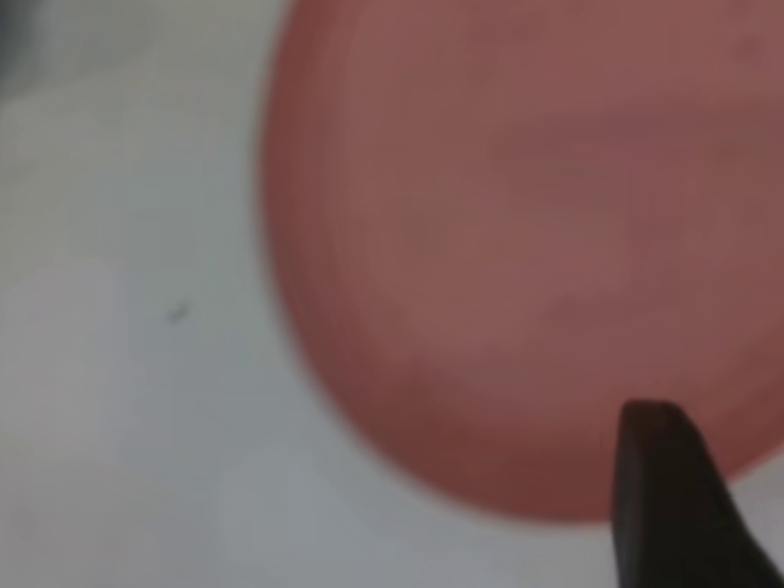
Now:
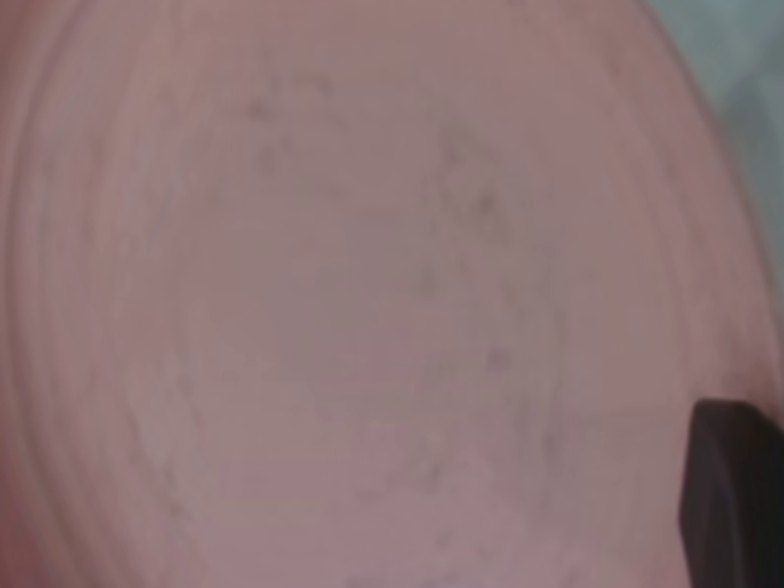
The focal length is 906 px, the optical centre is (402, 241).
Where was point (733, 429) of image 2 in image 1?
on the gripper
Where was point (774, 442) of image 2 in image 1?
on the gripper
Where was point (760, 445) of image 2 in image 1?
on the gripper
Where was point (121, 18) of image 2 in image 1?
out of view
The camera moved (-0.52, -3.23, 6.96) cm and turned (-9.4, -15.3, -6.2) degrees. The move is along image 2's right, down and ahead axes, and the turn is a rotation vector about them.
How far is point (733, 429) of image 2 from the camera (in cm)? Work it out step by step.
Same point in image 1: it moves with the camera, so can't triangulate
Depth by eye: about 11.4 cm
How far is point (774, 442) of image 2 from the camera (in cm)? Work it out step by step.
Same point in image 1: it moves with the camera, so can't triangulate
Depth by eye: about 11.0 cm
